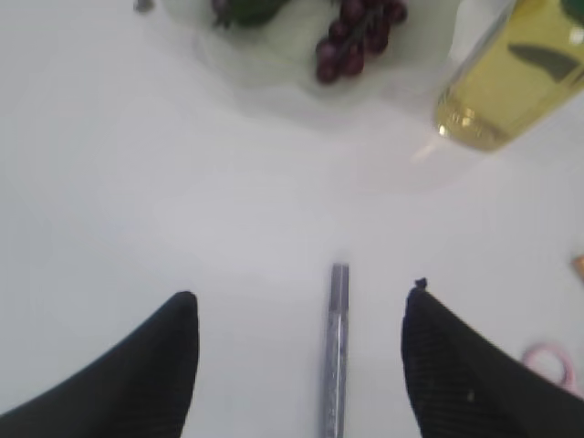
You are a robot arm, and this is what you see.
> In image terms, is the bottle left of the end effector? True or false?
False
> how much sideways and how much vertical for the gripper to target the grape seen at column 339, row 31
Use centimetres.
Right by 3 cm and up by 8 cm
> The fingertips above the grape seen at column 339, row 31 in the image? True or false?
False
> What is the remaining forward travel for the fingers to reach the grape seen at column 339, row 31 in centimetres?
Approximately 26 cm
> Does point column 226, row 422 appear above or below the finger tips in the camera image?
Below
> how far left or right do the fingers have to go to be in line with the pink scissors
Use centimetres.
Right by 18 cm
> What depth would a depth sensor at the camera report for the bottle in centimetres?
Approximately 24 cm
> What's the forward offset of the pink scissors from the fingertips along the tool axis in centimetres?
Approximately 14 cm
